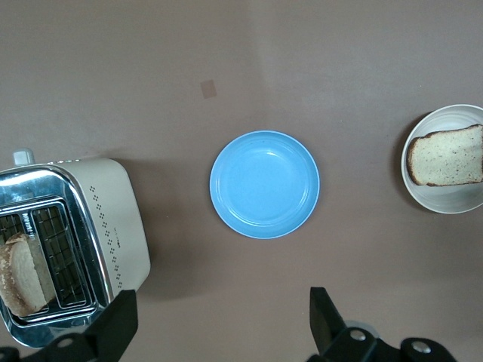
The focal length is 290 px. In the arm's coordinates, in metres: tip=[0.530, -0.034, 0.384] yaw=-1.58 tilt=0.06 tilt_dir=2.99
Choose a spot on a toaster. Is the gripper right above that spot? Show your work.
Toaster: at (76, 205)
Spot straight below the gripper: (240, 186)
Gap right in the picture ≈ -0.206 m
Gap up in the picture ≈ 0.008 m (measured in the arm's xy plane; from this camera angle, the point appears below the landing spot)
Picture right, in the arm's axes = (cos(yaw), sin(yaw)) = (cos(-1.58), sin(-1.58)) = (-0.009, -1.000)
Picture up, in the arm's axes = (-sin(yaw), cos(yaw)) = (1.000, -0.009)
Move = gap right · picture right + gap up · picture up = -0.206 · (-0.009, -1.000) + 0.008 · (1.000, -0.009) = (0.010, 0.206) m
New position = tip + move = (0.530, -0.034) + (0.010, 0.206) = (0.540, 0.172) m
Distance to move = √(0.010² + 0.206²) = 0.206 m
Lined up (within 0.02 m)? 0.206 ≥ 0.02, so no
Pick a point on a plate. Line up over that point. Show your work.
Plate: at (264, 179)
Spot straight below the gripper: (240, 186)
Gap right in the picture ≈ 0.045 m
Gap up in the picture ≈ 0.012 m
Picture right, in the arm's axes = (cos(yaw), sin(yaw)) = (cos(-1.58), sin(-1.58)) = (-0.009, -1.000)
Picture up, in the arm's axes = (-sin(yaw), cos(yaw)) = (1.000, -0.009)
Move = gap right · picture right + gap up · picture up = 0.045 · (-0.009, -1.000) + 0.012 · (1.000, -0.009) = (0.012, -0.045) m
New position = tip + move = (0.530, -0.034) + (0.012, -0.045) = (0.542, -0.079) m
Distance to move = √(0.012² + (-0.045)²) = 0.047 m
Lined up to begin with (within 0.02 m)? 0.047 ≥ 0.02, so no
